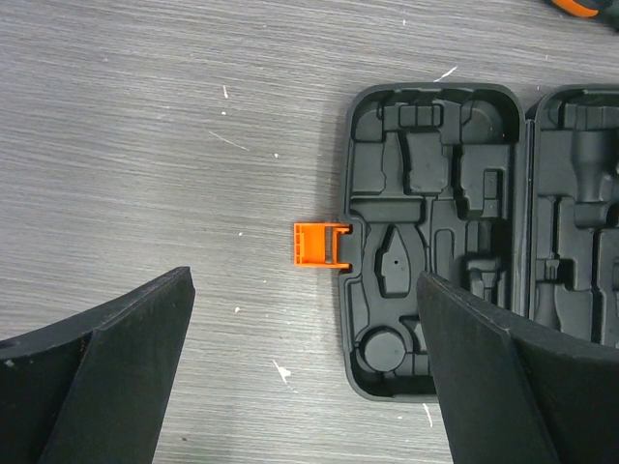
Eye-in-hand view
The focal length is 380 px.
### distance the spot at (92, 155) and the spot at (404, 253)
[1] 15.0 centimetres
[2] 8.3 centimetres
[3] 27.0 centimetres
3

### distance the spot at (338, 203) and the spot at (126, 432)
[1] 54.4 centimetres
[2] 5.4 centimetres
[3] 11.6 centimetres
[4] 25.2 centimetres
4

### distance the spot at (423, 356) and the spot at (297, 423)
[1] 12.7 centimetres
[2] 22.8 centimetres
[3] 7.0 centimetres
1

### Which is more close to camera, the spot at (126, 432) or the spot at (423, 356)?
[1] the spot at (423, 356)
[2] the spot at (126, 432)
2

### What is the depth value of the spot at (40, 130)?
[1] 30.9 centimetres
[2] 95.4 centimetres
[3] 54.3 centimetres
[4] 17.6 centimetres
1

